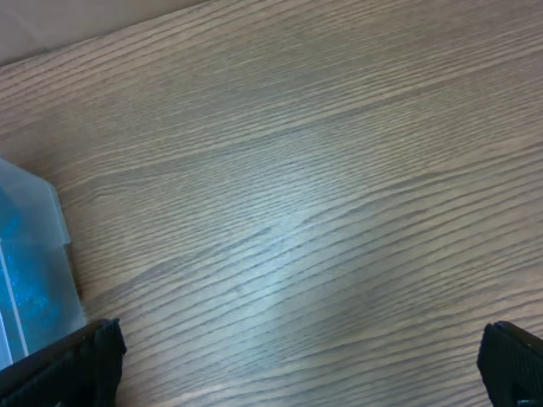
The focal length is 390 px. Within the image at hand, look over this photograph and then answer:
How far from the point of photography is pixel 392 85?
14.99 inches

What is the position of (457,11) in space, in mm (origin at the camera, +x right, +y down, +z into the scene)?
(196, -204, 388)

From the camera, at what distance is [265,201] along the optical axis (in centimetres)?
37.3

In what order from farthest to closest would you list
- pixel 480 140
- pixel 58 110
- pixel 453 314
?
1. pixel 58 110
2. pixel 480 140
3. pixel 453 314

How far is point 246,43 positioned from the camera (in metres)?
0.405

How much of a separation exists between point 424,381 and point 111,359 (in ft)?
1.042

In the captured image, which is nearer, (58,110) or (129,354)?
(129,354)

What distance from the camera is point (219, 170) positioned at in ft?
1.258

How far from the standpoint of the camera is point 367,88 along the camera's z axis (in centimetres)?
38.3

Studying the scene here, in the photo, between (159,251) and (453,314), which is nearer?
(453,314)

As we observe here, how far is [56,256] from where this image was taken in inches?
14.22

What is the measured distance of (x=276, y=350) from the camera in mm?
349

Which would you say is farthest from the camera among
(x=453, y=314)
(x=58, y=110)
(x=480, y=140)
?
(x=58, y=110)

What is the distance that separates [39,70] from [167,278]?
0.264 meters

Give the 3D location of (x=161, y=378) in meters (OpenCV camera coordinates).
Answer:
(-0.099, 0.158, 0.356)

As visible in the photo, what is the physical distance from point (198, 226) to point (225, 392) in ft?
0.500

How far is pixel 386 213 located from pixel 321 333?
0.415 ft

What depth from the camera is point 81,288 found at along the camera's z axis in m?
0.377

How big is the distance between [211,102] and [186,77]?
0.039 m

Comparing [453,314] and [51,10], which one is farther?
[51,10]

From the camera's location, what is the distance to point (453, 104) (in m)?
0.371

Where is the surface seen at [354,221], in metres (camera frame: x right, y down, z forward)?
(0.079, 0.017, 0.361)

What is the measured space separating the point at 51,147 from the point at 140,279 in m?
0.167
